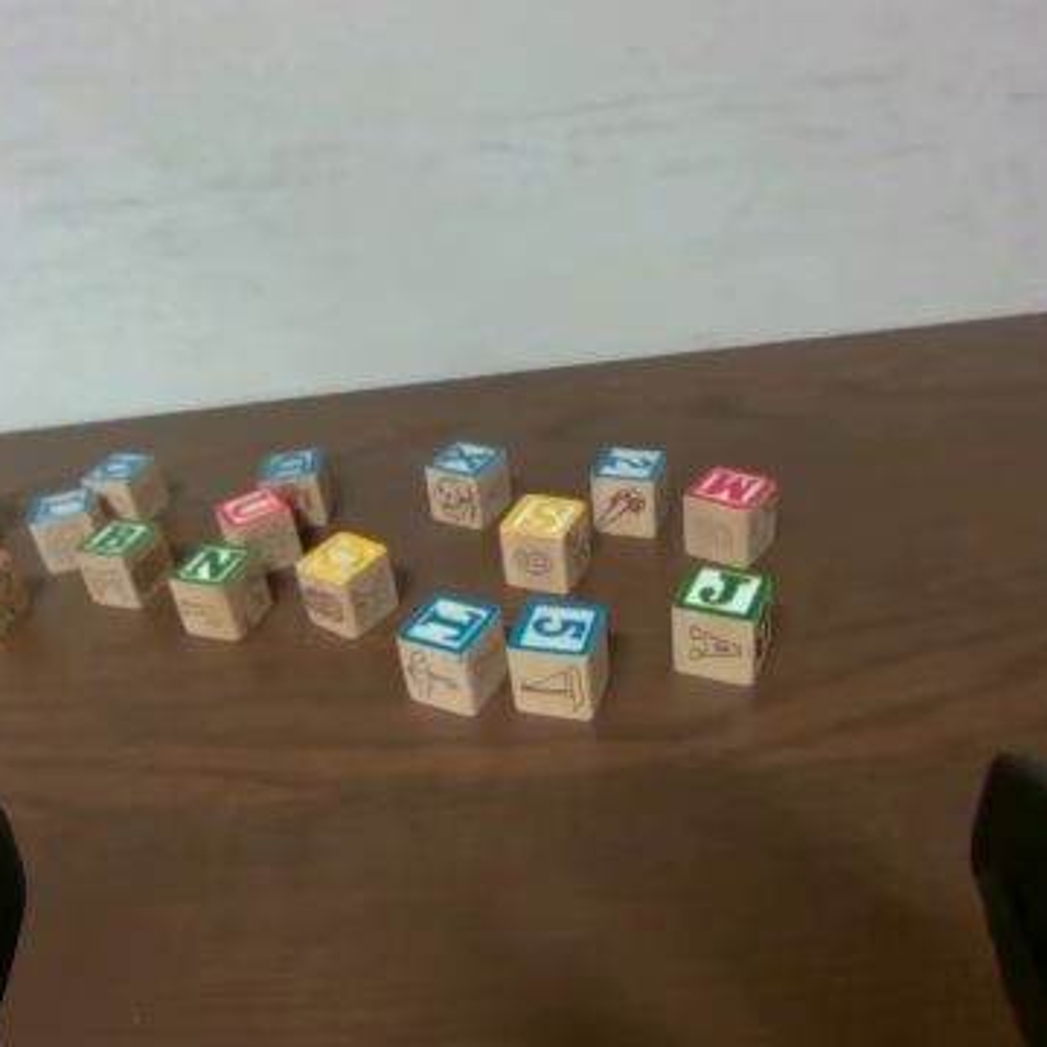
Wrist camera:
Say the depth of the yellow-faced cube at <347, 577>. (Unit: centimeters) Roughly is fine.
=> It's 39 cm away.
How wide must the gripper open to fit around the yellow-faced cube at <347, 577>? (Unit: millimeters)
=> About 39 mm, judging by the image.
